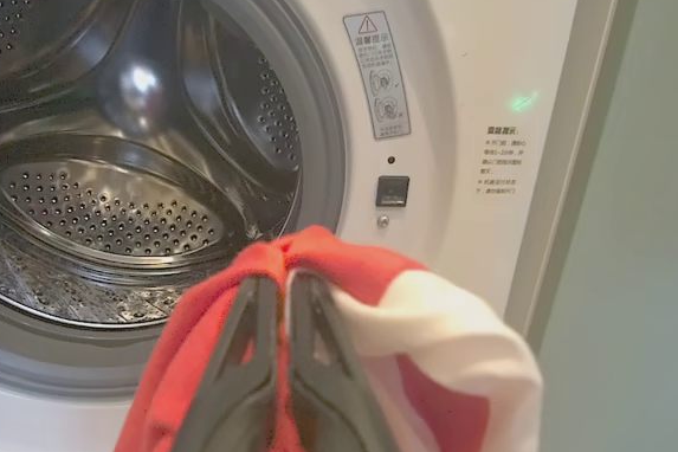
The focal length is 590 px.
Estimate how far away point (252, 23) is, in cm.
34.6
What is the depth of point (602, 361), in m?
0.489
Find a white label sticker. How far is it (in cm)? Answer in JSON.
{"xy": [369, 33], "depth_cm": 35.6}
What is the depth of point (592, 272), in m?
0.446
